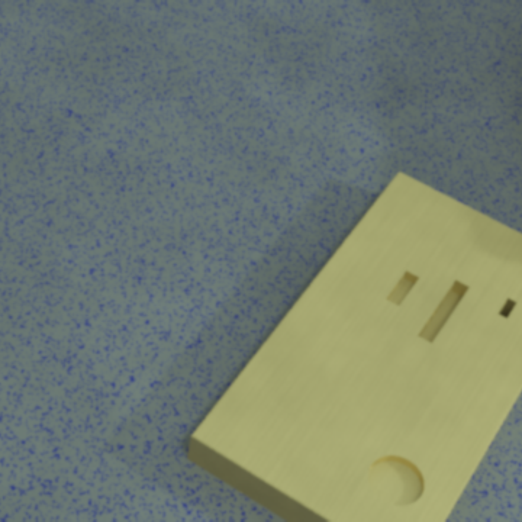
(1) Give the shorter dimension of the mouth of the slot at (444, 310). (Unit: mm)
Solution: 7
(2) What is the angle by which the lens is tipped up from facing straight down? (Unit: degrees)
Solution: 41
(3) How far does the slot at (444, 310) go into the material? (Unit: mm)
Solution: 8
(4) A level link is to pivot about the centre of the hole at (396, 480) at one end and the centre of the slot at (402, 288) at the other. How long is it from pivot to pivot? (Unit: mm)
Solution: 100
